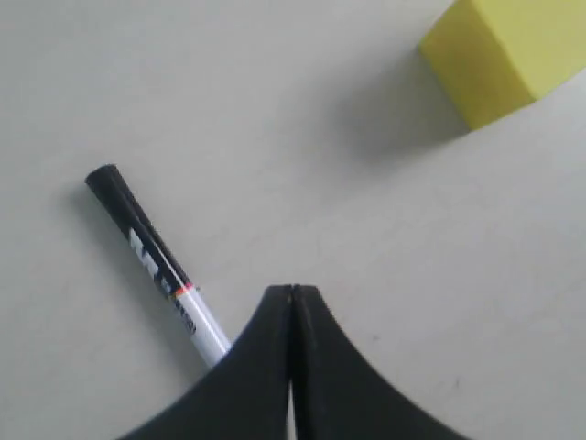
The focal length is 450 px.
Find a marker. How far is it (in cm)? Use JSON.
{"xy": [157, 261], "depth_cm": 22.5}
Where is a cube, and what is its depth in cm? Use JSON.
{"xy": [508, 50], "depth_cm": 20.6}
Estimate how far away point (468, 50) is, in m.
0.23
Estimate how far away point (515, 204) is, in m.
0.26
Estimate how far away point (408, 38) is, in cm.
26.3
